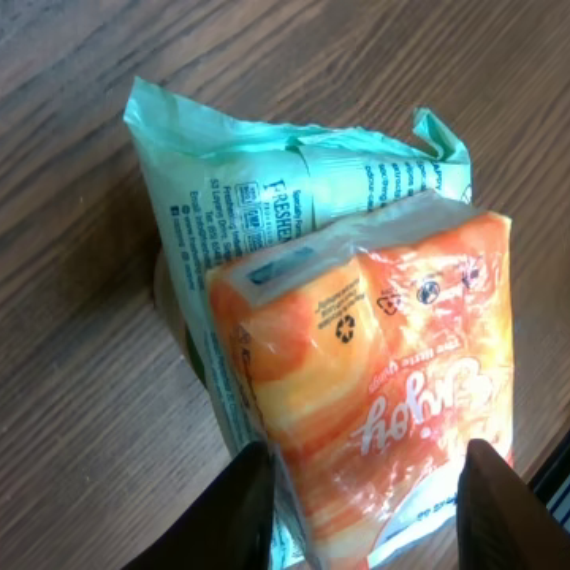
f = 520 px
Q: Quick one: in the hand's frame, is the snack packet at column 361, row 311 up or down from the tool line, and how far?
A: 30 mm up
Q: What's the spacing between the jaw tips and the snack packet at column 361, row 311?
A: Approx. 31 mm
